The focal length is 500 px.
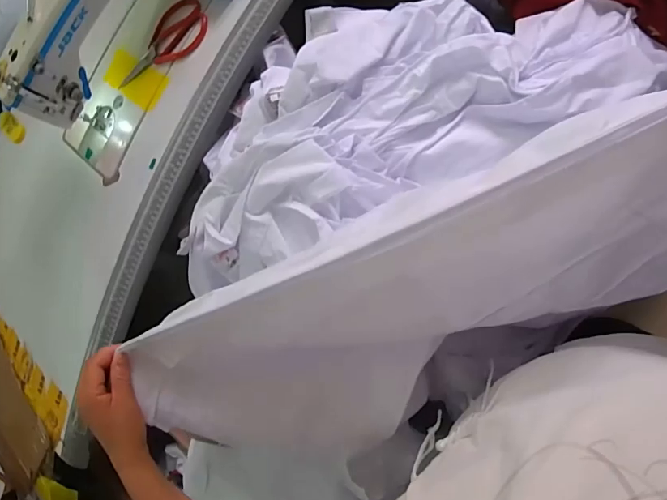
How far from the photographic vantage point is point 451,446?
1.271ft

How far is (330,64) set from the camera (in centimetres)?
62.9

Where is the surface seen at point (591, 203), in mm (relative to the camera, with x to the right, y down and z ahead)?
(197, -32, 347)

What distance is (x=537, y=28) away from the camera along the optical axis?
0.692m

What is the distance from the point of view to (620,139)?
0.858 feet

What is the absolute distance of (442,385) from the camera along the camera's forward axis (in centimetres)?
66.7

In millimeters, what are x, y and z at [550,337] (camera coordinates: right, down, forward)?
(304, 135, 665)

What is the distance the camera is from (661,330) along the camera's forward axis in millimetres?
1055

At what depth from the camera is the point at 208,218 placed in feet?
2.204

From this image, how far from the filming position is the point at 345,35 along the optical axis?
64.1cm

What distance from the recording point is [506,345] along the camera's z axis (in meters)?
0.662
